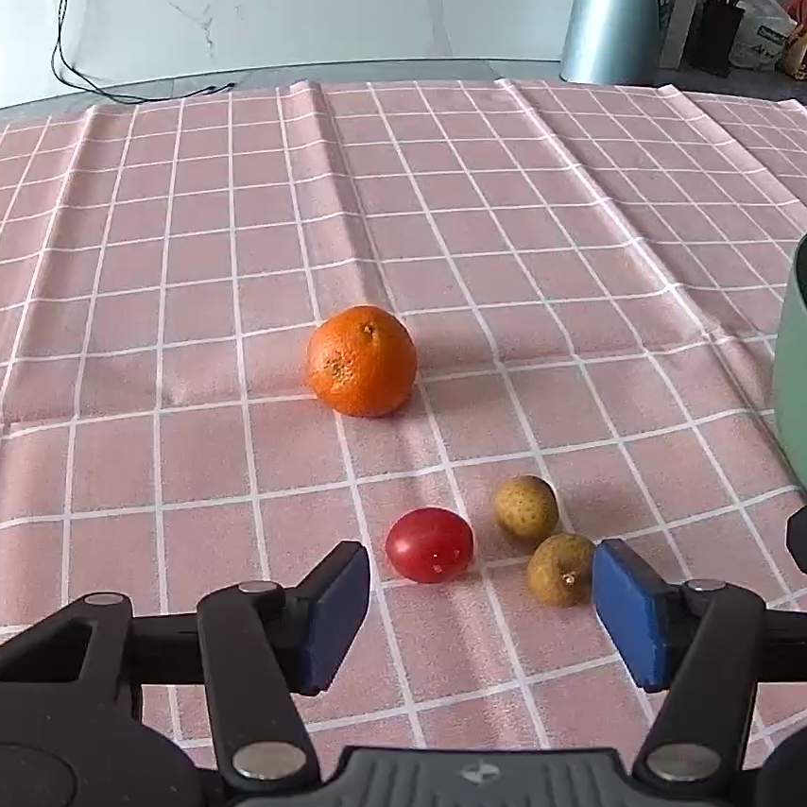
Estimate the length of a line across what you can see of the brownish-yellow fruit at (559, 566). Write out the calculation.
Real size ≈ 2.6 cm
Edges: (556, 607), (562, 533)
Apparent size = √((562 - 556)² + (607 - 533)²) = 74 px
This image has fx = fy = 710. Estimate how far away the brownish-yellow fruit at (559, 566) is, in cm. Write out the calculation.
Depth = focal length × real size / apparent size = 710 × 2.6 / 74 = 24.9 cm
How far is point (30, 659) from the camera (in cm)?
7.4
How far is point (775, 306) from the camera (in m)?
0.40
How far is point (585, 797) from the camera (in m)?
0.06
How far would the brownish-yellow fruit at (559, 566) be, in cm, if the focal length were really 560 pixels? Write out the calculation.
Depth = focal length × real size / apparent size = 560 × 2.6 / 74 = 19.7 cm
